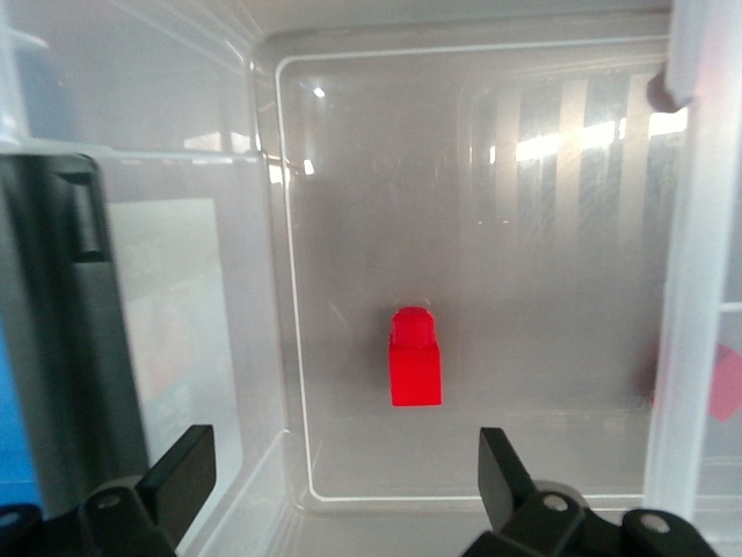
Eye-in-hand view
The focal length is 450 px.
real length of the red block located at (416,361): 6.0 cm
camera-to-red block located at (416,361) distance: 26.6 cm
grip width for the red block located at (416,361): 3.1 cm
